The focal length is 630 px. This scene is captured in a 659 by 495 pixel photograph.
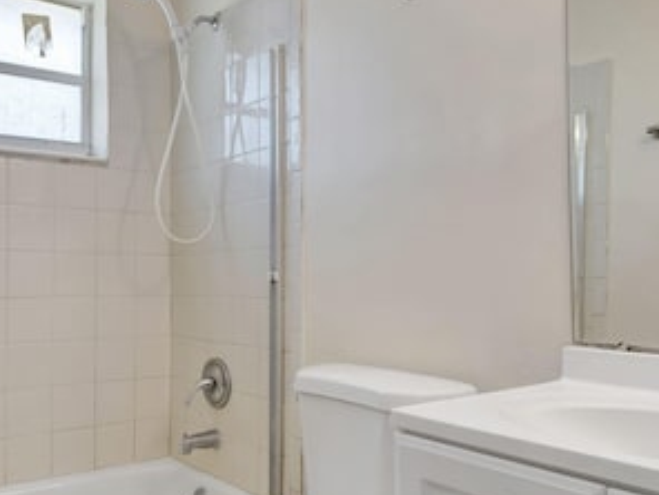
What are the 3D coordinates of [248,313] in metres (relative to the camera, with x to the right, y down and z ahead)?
(-0.27, 0.22, 2.04)

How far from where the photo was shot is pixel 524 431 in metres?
0.89

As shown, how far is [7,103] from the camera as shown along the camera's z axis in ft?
7.21

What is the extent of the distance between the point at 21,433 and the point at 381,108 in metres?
1.59

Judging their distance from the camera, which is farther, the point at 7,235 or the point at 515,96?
the point at 7,235

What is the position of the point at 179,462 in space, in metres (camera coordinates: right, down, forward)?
(-0.57, 0.82, 2.29)

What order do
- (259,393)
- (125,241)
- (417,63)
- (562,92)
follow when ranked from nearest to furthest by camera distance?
1. (562,92)
2. (417,63)
3. (259,393)
4. (125,241)

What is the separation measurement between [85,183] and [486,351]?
1542 mm

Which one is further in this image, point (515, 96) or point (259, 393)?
point (259, 393)

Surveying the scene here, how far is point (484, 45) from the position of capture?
146 centimetres

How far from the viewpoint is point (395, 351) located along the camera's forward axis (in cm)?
160

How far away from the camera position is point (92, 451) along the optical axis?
85.7 inches

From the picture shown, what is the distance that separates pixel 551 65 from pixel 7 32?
188 centimetres

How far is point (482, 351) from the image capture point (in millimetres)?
1421

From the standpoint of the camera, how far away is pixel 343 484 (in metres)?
1.41

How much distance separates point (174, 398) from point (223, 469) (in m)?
0.41

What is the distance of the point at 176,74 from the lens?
8.12 ft

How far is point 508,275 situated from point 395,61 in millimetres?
616

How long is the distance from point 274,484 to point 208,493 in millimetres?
331

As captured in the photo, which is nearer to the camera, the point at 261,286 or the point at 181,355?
the point at 261,286

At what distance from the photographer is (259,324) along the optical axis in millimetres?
1990

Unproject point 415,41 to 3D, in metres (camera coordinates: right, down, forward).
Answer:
(0.19, -0.49, 1.60)

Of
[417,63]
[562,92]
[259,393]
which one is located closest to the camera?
[562,92]
